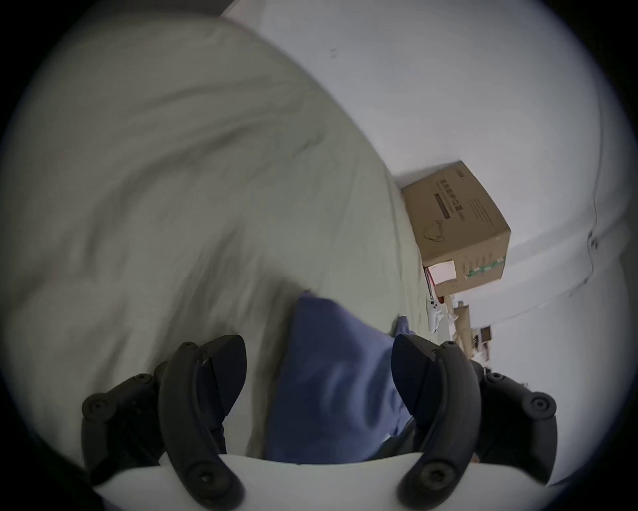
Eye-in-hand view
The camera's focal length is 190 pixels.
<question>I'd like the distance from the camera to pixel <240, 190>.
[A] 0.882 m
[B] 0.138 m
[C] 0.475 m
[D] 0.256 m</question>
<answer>B</answer>
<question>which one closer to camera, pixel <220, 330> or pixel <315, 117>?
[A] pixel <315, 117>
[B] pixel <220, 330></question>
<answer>B</answer>
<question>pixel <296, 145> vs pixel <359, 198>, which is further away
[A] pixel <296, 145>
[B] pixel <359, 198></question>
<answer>B</answer>
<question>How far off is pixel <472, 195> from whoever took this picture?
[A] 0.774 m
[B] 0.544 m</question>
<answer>A</answer>
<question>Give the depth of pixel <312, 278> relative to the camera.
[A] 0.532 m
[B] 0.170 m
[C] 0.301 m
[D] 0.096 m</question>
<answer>B</answer>
